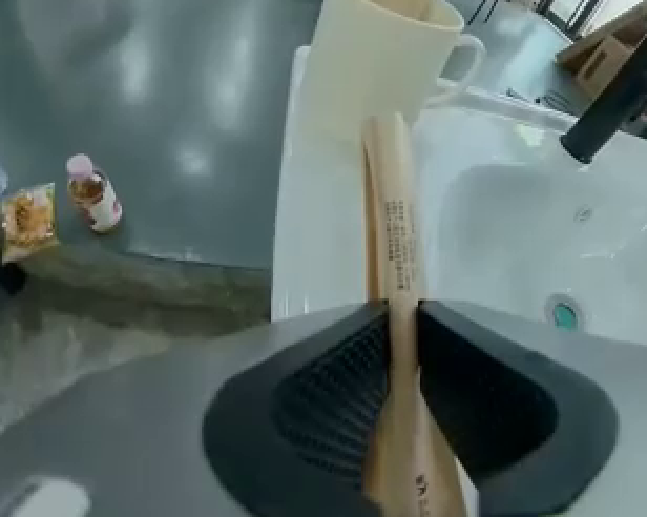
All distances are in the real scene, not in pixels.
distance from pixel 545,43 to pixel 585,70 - 0.72 m
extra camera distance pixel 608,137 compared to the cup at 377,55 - 0.08 m
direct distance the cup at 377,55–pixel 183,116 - 0.87 m
